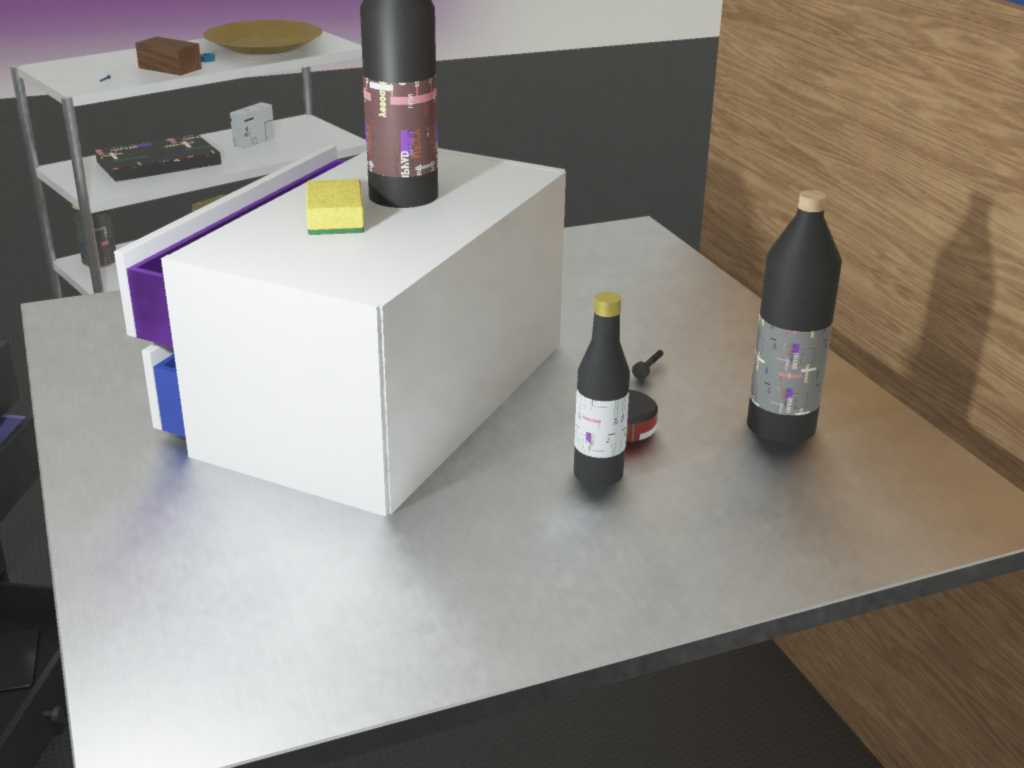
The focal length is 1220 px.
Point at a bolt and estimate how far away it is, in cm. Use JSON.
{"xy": [644, 367], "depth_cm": 165.9}
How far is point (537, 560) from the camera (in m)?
1.314
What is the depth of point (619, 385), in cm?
138.0
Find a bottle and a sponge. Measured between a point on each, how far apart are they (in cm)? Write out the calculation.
Bottle: at (602, 399), depth ~ 138.4 cm
Sponge: at (334, 207), depth ~ 141.6 cm
Offset in the image plane ~ 38.0 cm
Depth offset = 141.6 - 138.4 = 3.2 cm
Straight-line distance = sqrt(offset in the image plane**2 + depth offset**2) = sqrt(38.0**2 + 3.2**2) = 38.1 cm
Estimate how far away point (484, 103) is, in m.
5.396
